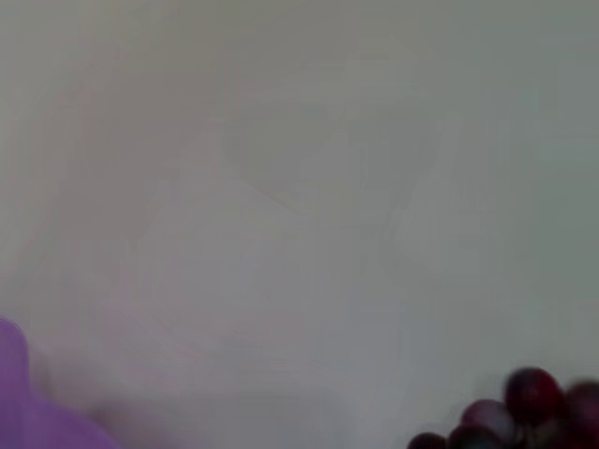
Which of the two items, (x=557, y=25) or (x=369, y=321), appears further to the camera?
(x=557, y=25)

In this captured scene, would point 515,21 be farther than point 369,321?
Yes

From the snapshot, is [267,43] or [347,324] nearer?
[347,324]

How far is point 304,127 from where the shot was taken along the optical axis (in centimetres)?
30.9

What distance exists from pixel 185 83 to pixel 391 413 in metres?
0.219

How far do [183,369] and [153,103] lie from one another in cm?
16.1

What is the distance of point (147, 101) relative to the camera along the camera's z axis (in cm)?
33.1

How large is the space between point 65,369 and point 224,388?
2.84 inches

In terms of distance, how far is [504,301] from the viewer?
0.247m

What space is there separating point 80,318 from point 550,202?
0.226 m

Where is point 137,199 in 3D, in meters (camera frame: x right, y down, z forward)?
(-0.088, -0.014, 0.296)

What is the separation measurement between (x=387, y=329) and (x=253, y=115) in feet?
0.473

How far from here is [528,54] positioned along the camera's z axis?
0.319 meters

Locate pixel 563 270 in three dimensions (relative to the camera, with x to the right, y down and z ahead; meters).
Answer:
(0.114, 0.020, 0.252)

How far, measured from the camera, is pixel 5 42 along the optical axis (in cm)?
37.9

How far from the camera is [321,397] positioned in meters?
0.235

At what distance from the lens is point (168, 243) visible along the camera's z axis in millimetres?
279

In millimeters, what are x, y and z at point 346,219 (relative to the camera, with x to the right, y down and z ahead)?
(20, -3, 276)

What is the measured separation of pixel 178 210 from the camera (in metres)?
0.289

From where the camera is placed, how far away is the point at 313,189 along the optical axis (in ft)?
0.944

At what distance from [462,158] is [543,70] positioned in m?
0.075
